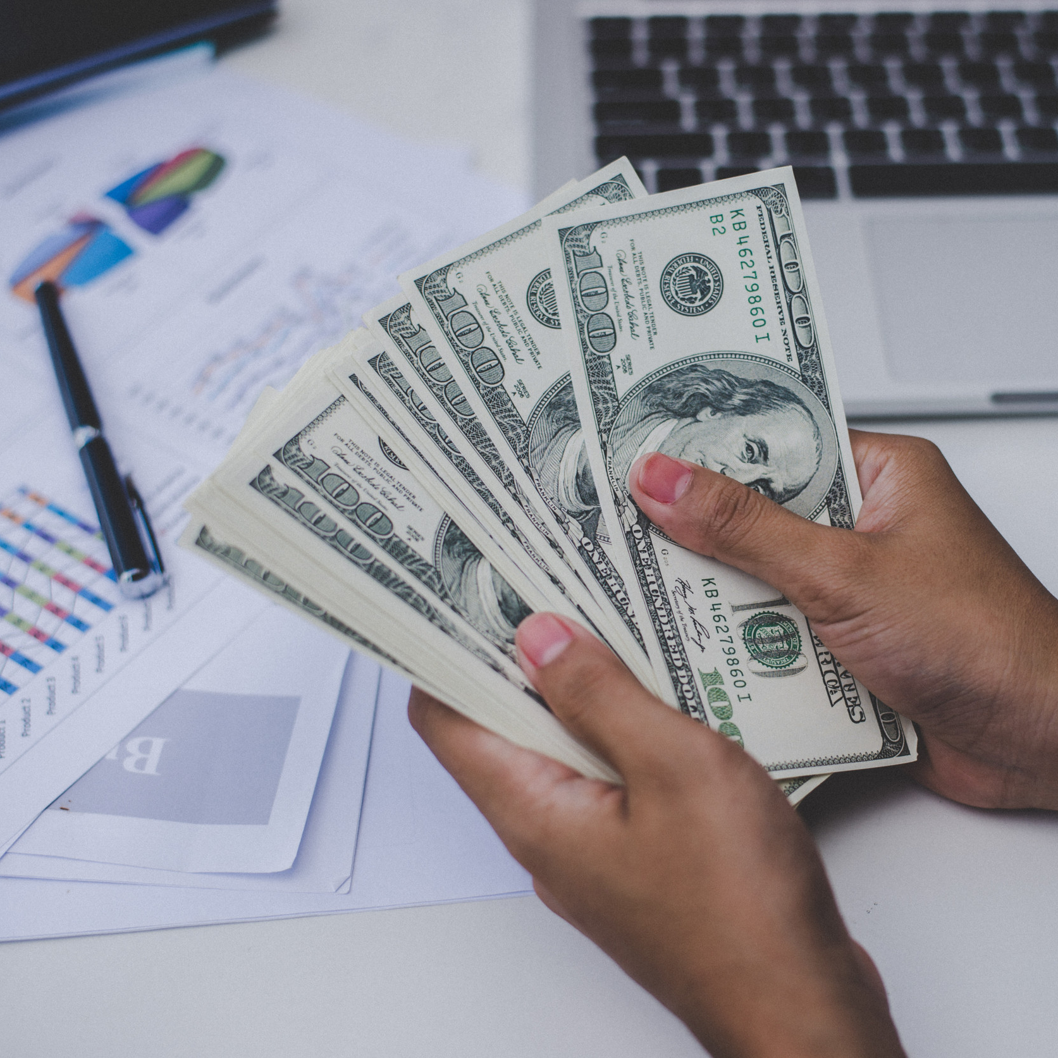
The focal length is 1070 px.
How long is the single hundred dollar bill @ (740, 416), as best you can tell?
Approximately 15.7cm.
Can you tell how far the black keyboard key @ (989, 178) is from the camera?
Approximately 35.0cm.
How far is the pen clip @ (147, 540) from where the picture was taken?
Approximately 31.0cm.
